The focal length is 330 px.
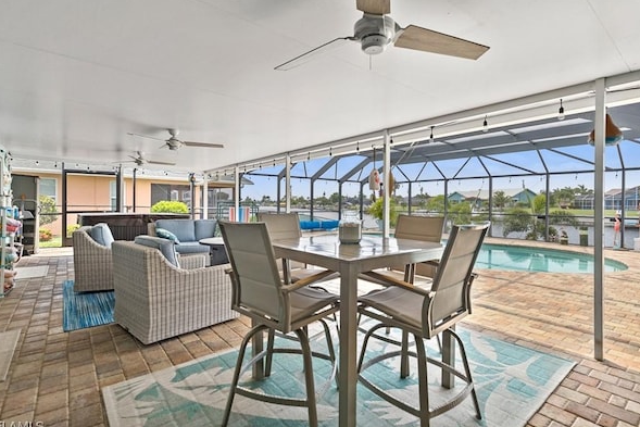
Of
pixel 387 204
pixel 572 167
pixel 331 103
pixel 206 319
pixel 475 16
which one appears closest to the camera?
pixel 475 16

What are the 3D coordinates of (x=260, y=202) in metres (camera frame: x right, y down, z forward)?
(-2.19, -0.40, 12.17)

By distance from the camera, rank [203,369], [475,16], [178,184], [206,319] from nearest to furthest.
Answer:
1. [475,16]
2. [203,369]
3. [206,319]
4. [178,184]

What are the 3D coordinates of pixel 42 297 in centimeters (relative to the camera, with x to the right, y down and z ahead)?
(-346, 104, 415)

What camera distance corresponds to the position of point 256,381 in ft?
7.35

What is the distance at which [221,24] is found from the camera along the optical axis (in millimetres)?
2009

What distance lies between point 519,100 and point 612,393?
2614 mm

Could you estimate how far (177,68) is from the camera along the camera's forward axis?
2.70m

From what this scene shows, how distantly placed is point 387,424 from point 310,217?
393 inches

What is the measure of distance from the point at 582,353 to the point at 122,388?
11.4 feet

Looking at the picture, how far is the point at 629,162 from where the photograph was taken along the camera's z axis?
8400mm

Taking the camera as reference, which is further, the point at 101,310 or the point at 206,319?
the point at 101,310

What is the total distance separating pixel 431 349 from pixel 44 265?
6.89 m

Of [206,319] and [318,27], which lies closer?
[318,27]

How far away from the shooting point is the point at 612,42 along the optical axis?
2.18m

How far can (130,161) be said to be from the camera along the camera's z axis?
8.39m

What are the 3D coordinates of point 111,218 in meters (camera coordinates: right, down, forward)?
(-4.31, 0.11, 6.84)

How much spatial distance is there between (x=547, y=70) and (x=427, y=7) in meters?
1.47

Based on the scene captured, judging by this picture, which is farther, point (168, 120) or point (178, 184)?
point (178, 184)

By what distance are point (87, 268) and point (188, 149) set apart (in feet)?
10.5

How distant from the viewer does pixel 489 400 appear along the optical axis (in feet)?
6.79

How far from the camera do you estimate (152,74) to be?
9.24ft

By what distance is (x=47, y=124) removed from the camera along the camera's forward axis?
4.50 metres
